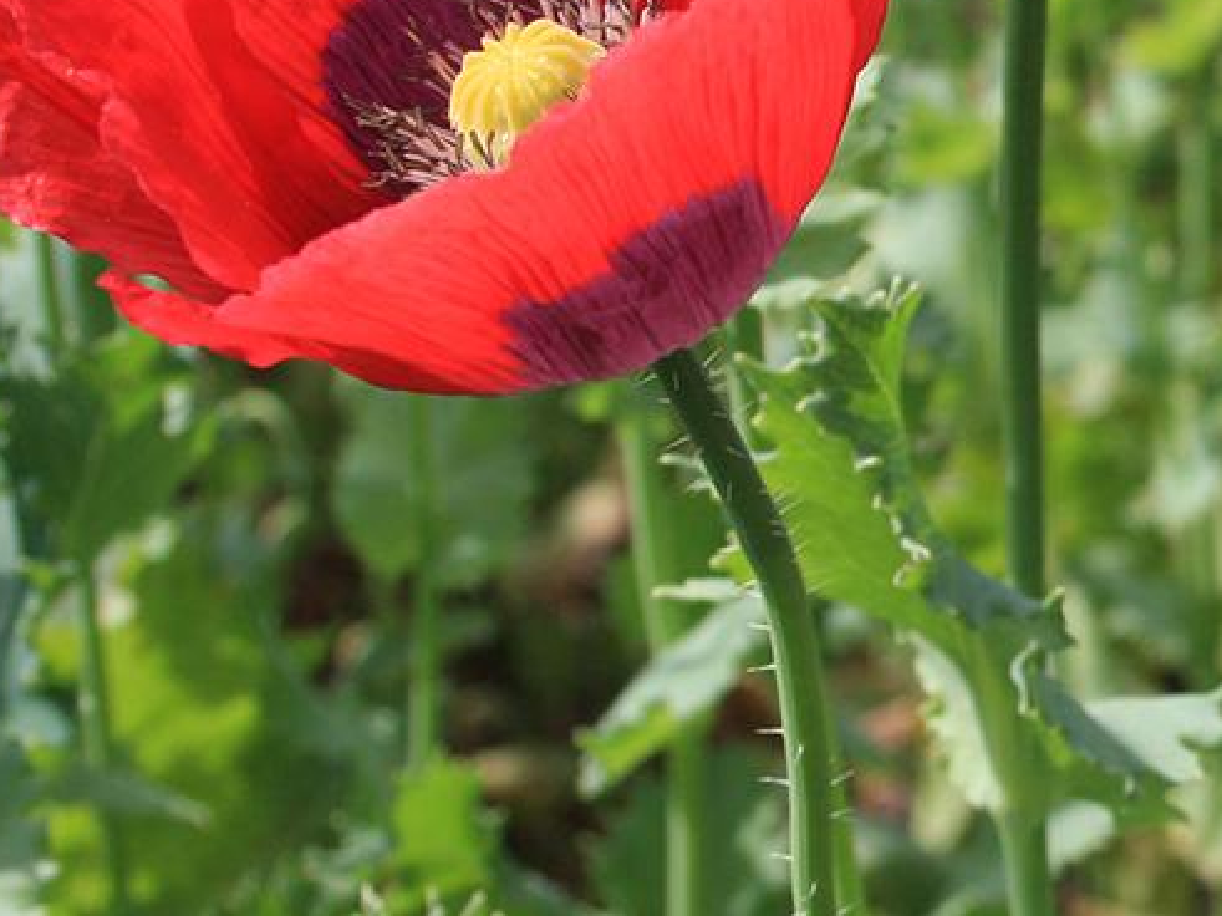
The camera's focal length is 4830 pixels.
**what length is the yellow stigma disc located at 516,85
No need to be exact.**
16 millimeters

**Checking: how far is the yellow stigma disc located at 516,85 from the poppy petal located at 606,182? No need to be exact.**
42 millimeters

